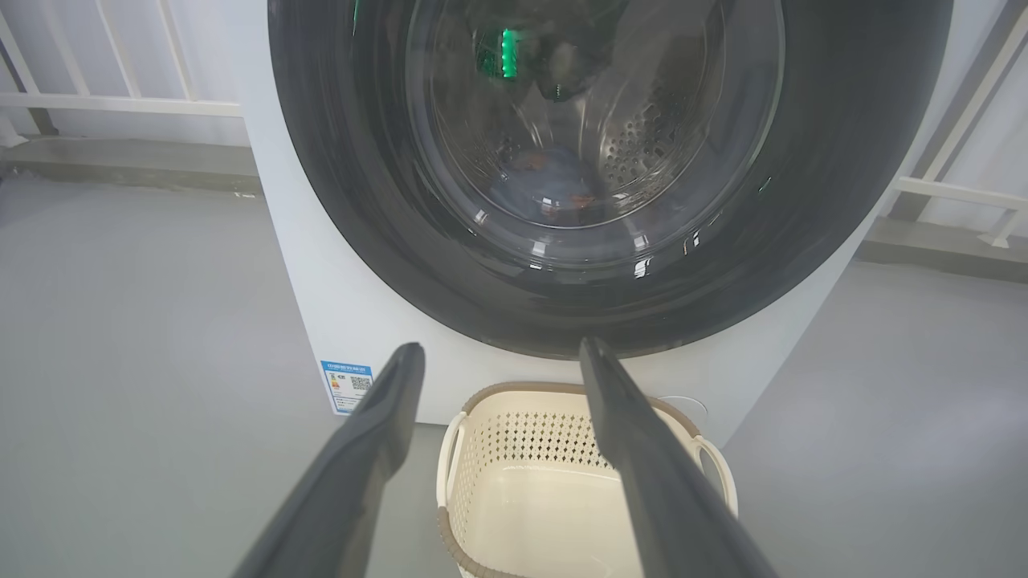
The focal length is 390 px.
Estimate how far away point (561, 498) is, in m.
0.54
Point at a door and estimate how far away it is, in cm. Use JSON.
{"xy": [843, 201], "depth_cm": 31.1}
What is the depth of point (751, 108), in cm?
30.6
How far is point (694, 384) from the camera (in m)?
0.51
